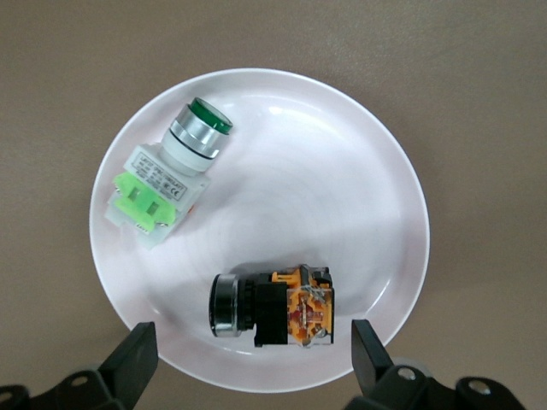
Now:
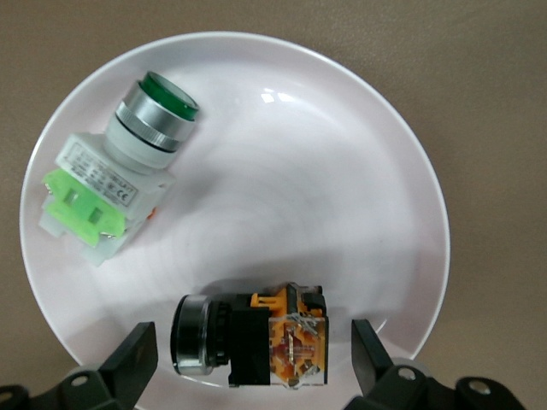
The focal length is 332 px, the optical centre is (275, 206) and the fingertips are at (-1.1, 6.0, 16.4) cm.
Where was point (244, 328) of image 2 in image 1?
[266, 297]
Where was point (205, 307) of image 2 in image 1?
[235, 283]
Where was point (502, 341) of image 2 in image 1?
[478, 311]
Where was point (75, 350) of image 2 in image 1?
[129, 322]
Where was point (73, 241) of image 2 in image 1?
[130, 229]
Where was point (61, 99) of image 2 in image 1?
[127, 118]
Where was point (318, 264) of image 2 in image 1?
[325, 247]
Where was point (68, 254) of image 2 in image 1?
[124, 241]
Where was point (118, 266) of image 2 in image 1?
[163, 251]
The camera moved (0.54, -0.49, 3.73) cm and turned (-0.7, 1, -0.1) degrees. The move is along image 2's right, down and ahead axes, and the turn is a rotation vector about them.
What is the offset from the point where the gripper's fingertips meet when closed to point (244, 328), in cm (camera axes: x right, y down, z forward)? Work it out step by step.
Same point in image 1: (266, 297)
Lens distortion: small
With the camera's turn undone = (266, 297) rotated by (0.7, -1, 0.1) degrees = (260, 293)
Shift in y = 293 - 328 = -35 px
Pixels from centre = 293 - 206 = 87 px
Depth = (focal length * move down - pixels from centre * move ahead) / shift = (332 * (-0.49) - 87 * 3.73) / (-35) = (-162.68 - 324.51) / (-35) = -487.19 / (-35) = 13.9 cm
Right of the camera = (x - centre x) * depth / focal length = (244 - 275) * 13.9 / 332 = -1.3 cm
Down from the camera = (y - centre y) * depth / focal length = (328 - 206) * 13.9 / 332 = 5.1 cm
From the fingertips = (right, down, depth) - fingertips = (-1.3, 5.1, 13.9) - (-1.1, 6.0, 16.4) = (-0.2, -0.9, -2.5) cm
Is that point where the fingertips would close? maybe
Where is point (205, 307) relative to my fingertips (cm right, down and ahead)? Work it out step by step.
Same point in image 1: (235, 283)
Lens distortion: small
With the camera's turn undone = (235, 283) rotated by (0.7, -1, 0.1) degrees = (229, 279)
Shift in y = 279 - 307 = -28 px
Pixels from centre = 279 - 206 = 73 px
Depth = (focal length * move down - pixels from centre * move ahead) / shift = (332 * (-0.49) - 73 * 3.73) / (-28) = (-162.68 - 272.29) / (-28) = -434.97 / (-28) = 15.5 cm
Right of the camera = (x - centre x) * depth / focal length = (205 - 275) * 15.5 / 332 = -3.3 cm
Down from the camera = (y - centre y) * depth / focal length = (307 - 206) * 15.5 / 332 = 4.7 cm
From the fingertips = (right, down, depth) - fingertips = (-3.3, 4.7, 15.5) - (-1.1, 6.0, 16.4) = (-2.2, -1.3, -0.9) cm
Is that point where the fingertips would close? maybe
